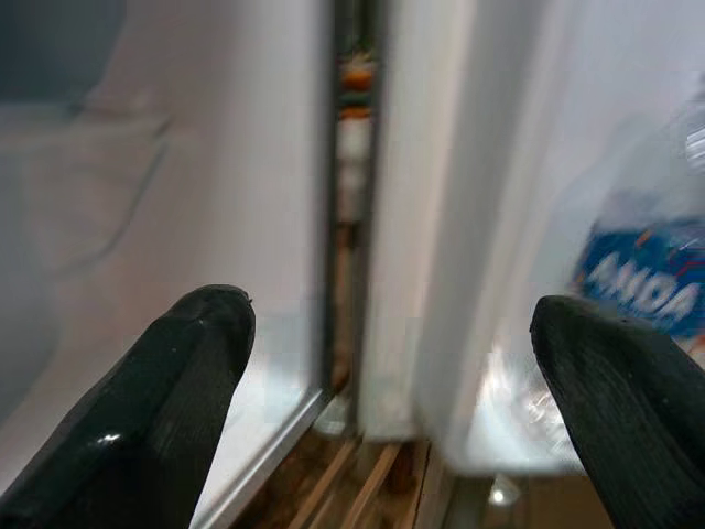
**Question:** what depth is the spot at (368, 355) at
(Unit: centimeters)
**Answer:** Roughly 30.0 centimeters.

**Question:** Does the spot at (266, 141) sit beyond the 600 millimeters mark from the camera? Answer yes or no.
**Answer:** no

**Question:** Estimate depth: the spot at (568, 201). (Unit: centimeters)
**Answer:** About 20.8 centimeters.

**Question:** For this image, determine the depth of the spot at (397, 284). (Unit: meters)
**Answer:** That's 0.260 meters.

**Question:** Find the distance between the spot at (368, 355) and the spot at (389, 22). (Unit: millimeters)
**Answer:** I get 196 millimeters.

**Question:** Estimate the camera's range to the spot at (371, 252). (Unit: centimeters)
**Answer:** 26.5 centimeters.

